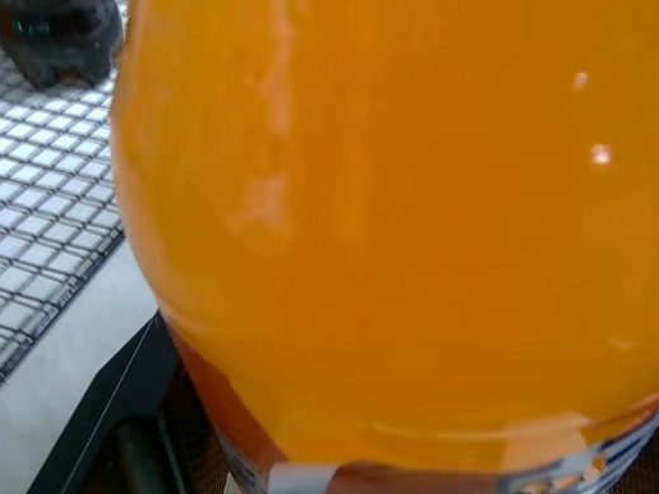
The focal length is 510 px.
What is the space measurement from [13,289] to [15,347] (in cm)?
2.5

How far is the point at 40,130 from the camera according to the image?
0.241 metres

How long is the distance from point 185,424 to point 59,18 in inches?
9.18

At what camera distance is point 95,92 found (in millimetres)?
263

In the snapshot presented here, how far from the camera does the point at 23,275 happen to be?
185 millimetres

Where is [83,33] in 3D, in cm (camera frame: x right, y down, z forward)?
(-11.8, -10.3, 24.2)

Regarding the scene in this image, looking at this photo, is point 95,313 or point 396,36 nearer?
point 396,36

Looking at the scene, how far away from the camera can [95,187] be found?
0.217m

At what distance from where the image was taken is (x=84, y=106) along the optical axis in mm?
256

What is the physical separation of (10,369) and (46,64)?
155mm

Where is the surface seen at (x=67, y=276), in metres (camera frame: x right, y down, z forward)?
(-0.094, 0.010, 0.185)

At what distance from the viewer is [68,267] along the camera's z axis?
0.187 meters

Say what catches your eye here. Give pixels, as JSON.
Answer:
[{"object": "bottle", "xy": [433, 174]}]

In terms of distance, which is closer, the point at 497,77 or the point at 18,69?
the point at 497,77

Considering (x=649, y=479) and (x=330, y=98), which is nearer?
(x=330, y=98)

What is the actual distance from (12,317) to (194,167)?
157 mm

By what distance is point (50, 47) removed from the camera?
0.779 feet

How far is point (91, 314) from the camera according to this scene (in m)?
0.174
